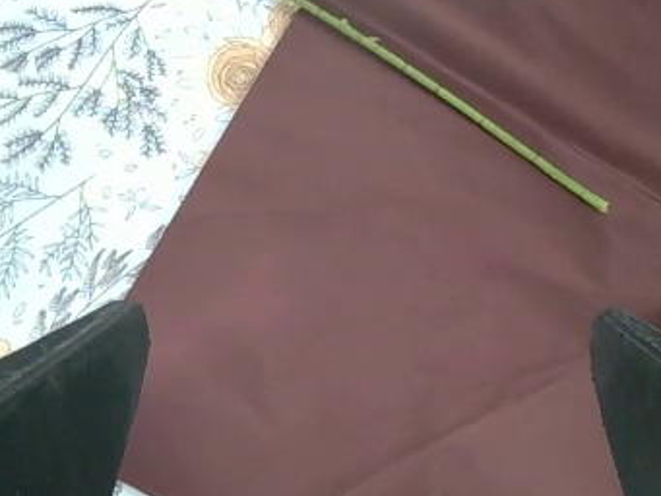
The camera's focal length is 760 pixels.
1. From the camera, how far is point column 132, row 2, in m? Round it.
0.41
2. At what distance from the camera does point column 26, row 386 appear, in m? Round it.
0.10
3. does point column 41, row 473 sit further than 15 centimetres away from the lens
Nope
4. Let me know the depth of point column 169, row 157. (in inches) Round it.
16
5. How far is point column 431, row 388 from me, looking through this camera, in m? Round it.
0.42
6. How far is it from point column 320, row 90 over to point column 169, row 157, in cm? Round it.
9
